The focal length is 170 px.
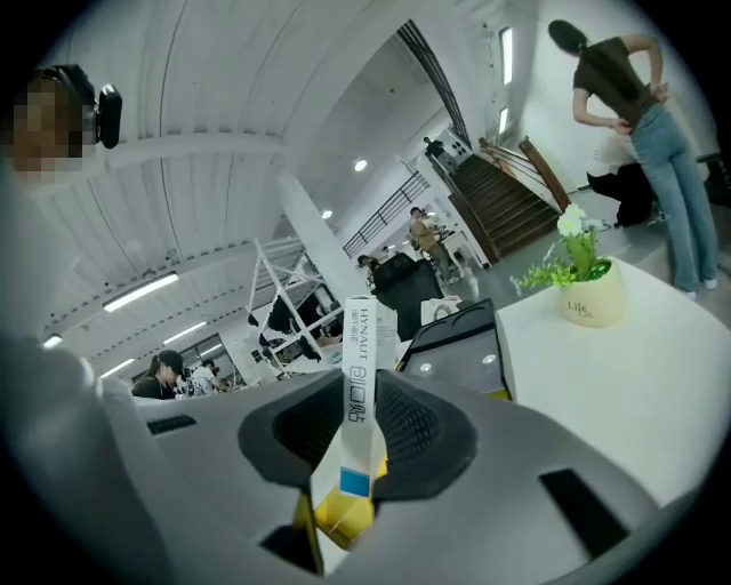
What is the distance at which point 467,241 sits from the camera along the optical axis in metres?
2.604

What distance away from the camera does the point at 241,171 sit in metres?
1.517

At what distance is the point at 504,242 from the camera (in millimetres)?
2252

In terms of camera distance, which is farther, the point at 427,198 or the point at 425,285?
the point at 427,198

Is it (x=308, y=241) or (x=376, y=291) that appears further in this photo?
(x=308, y=241)

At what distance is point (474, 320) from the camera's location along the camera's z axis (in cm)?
31.0

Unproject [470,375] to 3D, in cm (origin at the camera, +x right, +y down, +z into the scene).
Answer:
(15.3, 12.5, 21.0)

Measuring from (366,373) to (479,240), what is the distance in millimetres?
2975

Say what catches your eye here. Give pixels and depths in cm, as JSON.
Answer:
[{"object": "bandage box", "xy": [360, 387], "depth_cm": 9.6}]

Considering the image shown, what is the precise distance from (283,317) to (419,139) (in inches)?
315.94

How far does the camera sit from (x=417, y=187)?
612.3 centimetres

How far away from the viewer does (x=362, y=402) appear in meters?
0.095

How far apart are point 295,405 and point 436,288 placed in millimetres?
1247

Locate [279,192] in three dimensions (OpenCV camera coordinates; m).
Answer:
(-0.977, -1.118, 1.749)

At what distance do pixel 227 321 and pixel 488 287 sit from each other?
22.693 feet

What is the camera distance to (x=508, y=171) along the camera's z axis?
276.3 cm

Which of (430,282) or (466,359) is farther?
(430,282)

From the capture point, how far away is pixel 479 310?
33.0 centimetres
